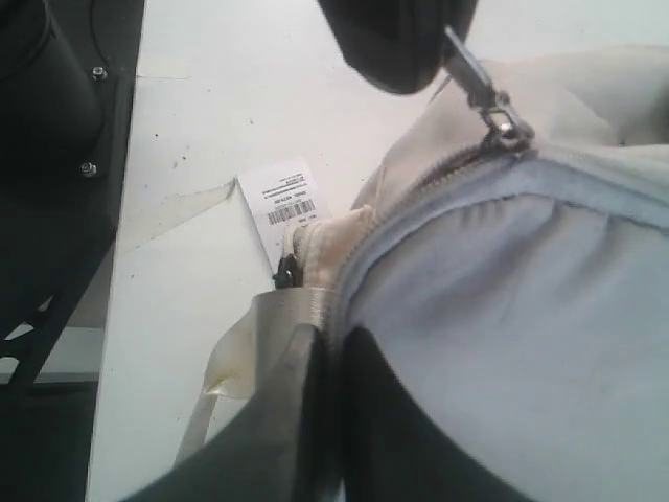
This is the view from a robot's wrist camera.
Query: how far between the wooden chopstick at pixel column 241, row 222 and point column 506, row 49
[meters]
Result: I can't tell, because I don't see any wooden chopstick.
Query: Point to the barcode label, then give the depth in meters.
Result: column 280, row 204, 0.331 m
